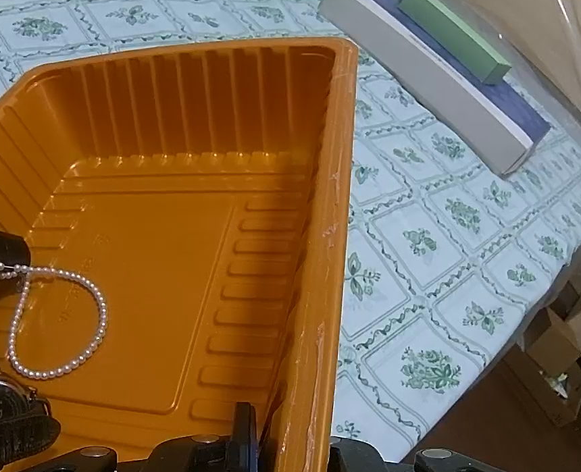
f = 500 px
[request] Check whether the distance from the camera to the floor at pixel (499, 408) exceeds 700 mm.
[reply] Yep.
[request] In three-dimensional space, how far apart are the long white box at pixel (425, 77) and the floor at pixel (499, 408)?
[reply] The distance of the long white box at pixel (425, 77) from the floor at pixel (499, 408) is about 864 mm.
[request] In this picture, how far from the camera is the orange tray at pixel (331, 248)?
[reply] The distance from the camera to the orange tray at pixel (331, 248) comes out to 142 mm.
